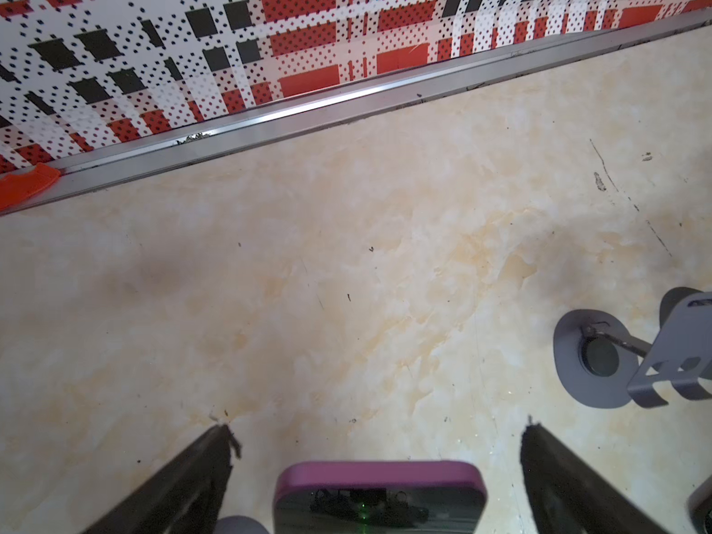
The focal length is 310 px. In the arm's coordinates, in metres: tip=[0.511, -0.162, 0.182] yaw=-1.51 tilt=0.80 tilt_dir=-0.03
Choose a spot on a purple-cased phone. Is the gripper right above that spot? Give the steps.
Purple-cased phone: at (340, 502)
Going straight down, the gripper lands at: (354, 407)
Error right in the image ~ -0.010 m
Error up in the image ~ -0.015 m
Image right, in the arm's axes = (cos(yaw), sin(yaw)) = (cos(-1.51), sin(-1.51)) = (0.061, -0.998)
Image up, in the arm's axes = (-sin(yaw), cos(yaw)) = (0.998, 0.061)
Move = error right * image right + error up * image up = -0.010 * (0.061, -0.998) + (-0.015) * (0.998, 0.061) = (-0.016, 0.009) m
New position = tip + move = (0.511, -0.162) + (-0.016, 0.009) = (0.495, -0.153) m
Length of the move = sqrt((-0.016)**2 + 0.009**2) = 0.018 m
Lined up (within 0.02 m)? 0.018 < 0.02, so yes
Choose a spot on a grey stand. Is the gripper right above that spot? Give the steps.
Grey stand: at (601, 379)
Going straight down, the gripper lands at: (354, 407)
Error right in the image ~ 0.224 m
Error up in the image ~ 0.018 m
Image right, in the arm's axes = (cos(yaw), sin(yaw)) = (cos(-1.51), sin(-1.51)) = (0.061, -0.998)
Image up, in the arm's axes = (-sin(yaw), cos(yaw)) = (0.998, 0.061)
Move = error right * image right + error up * image up = 0.224 * (0.061, -0.998) + 0.018 * (0.998, 0.061) = (0.032, -0.222) m
New position = tip + move = (0.511, -0.162) + (0.032, -0.222) = (0.543, -0.384) m
Length of the move = sqrt(0.032**2 + (-0.222)**2) = 0.224 m
Lined up (within 0.02 m)? 0.224 >= 0.02, so no
